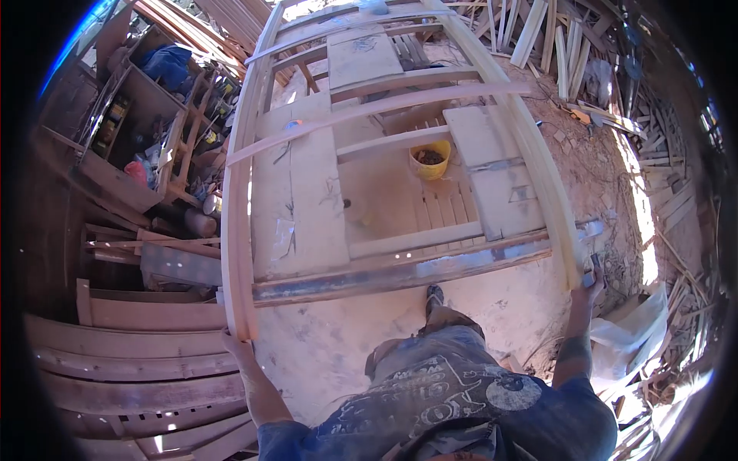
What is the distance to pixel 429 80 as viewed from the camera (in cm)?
82.2

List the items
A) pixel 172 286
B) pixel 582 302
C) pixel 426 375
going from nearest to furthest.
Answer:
pixel 426 375
pixel 582 302
pixel 172 286

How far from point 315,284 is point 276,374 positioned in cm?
135.3

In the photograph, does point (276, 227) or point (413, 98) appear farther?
point (276, 227)

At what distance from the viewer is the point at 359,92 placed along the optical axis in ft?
2.670

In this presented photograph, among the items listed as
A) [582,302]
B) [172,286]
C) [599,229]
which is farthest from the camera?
[172,286]

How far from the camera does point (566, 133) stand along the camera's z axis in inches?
52.56

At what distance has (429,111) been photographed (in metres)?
0.989

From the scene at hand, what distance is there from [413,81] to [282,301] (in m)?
0.965

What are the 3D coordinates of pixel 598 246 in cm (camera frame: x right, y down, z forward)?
(170.1, 7.0, 119.1)

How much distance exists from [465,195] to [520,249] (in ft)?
1.634

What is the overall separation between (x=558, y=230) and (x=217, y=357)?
2037mm

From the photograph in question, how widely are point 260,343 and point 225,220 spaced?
4.236ft

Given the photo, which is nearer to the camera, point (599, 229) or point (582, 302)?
point (582, 302)

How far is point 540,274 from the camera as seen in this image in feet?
4.087

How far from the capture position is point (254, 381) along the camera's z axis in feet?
1.371

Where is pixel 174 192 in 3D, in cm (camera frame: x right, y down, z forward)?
(-152.8, -34.5, 127.7)

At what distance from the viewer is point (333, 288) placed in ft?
2.012

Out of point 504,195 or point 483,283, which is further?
point 483,283

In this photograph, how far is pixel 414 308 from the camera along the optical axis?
52.26 inches

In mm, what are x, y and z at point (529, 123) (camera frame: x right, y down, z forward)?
(451, -337, 525)

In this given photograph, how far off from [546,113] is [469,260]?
1.822m

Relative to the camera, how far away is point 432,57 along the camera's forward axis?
175.1 cm
